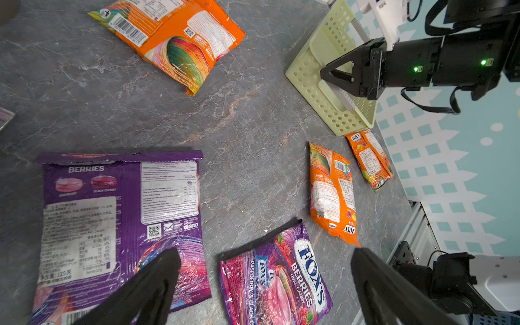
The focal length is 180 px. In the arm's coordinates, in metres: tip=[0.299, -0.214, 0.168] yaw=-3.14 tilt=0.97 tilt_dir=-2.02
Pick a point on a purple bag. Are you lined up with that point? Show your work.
Purple bag: pixel (112, 210)
Going straight down, the gripper lands at: (196, 245)
Error right in the picture ~ -0.081 m
Error up in the picture ~ 0.030 m
Picture right, in the arm's axes = (cos(yaw), sin(yaw)) = (cos(-3.14), sin(-3.14)) = (-1.000, -0.002)
Picture up, in the arm's axes = (-sin(yaw), cos(yaw)) = (0.002, -1.000)
Move = error right * picture right + error up * picture up = -0.081 * (-1.000, -0.002) + 0.030 * (0.002, -1.000) = (0.081, -0.030) m
Target = tip + move = (0.299, -0.214) + (0.081, -0.030) = (0.380, -0.244) m
Distance to move = sqrt(0.081**2 + (-0.030)**2) = 0.086 m
Lined up (within 0.02 m)? 0.086 >= 0.02, so no
